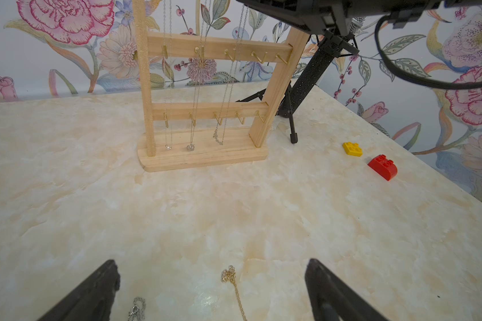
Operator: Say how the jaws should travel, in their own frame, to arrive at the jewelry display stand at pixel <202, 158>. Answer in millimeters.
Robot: Left by 19 mm, down by 63 mm, forward by 250 mm.
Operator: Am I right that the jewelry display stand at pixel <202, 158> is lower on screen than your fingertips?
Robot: No.
